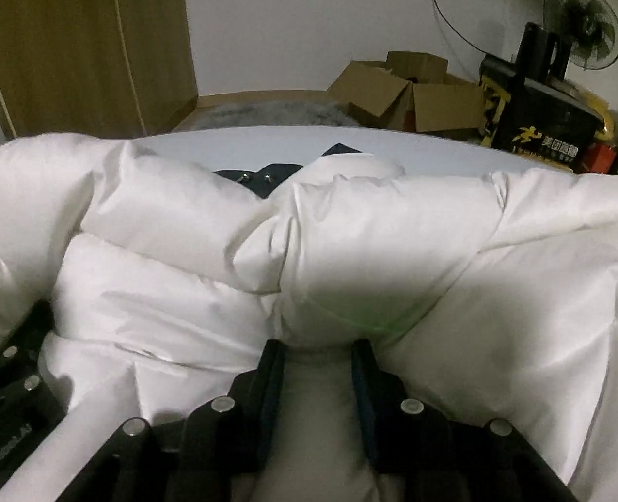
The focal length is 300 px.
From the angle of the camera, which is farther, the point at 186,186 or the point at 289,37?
the point at 289,37

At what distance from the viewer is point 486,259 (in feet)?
0.423

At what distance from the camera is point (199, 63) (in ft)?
4.071

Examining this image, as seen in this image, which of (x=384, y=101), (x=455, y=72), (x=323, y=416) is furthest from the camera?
(x=455, y=72)

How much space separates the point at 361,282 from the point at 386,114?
3.323 feet

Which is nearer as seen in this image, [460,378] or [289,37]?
[460,378]

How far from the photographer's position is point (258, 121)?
3.716 ft

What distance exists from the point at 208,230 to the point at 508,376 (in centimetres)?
14.2

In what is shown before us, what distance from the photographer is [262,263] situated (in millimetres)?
123

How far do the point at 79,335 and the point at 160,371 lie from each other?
0.058 meters

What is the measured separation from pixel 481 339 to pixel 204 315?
0.400 feet

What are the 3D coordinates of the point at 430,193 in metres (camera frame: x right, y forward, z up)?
(0.057, 0.131, 0.028)

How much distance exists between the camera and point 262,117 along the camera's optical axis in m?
1.160

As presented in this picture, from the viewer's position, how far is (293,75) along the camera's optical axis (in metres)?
1.376

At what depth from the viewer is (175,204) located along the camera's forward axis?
126 millimetres

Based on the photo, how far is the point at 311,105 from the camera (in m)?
1.224

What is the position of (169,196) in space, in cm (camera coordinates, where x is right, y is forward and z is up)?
(-6.5, 12.7, 2.6)
